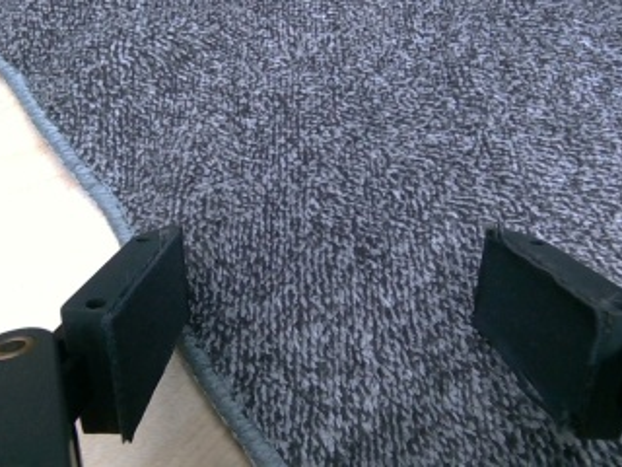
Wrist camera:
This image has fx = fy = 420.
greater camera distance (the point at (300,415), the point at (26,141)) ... The point at (26,141).
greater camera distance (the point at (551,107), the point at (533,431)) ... The point at (551,107).
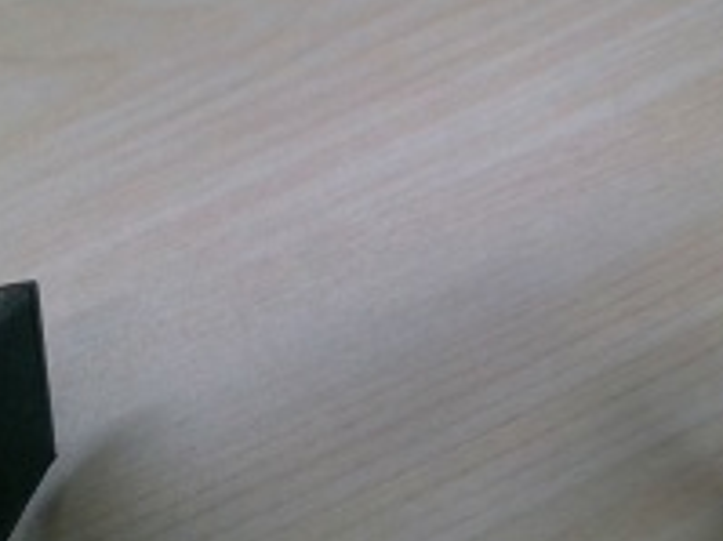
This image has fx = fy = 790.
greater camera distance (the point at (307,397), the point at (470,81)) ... The point at (470,81).
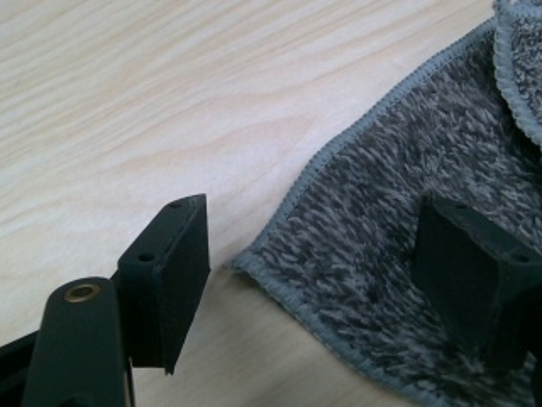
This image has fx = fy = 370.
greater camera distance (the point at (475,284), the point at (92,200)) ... The point at (92,200).
